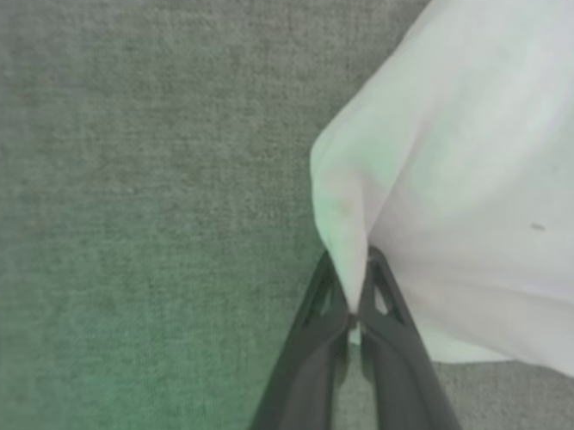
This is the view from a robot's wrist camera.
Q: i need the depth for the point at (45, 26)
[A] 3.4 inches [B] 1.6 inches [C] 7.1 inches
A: [A]
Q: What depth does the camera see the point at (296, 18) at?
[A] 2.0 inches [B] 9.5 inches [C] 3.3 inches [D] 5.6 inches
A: [C]
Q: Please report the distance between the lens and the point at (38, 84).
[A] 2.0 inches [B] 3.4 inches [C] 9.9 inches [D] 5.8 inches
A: [B]
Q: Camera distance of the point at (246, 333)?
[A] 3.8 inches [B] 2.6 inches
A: [A]
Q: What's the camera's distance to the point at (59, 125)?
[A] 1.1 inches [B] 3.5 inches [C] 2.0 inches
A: [B]
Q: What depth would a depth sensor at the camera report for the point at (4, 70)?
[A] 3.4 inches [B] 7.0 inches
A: [A]
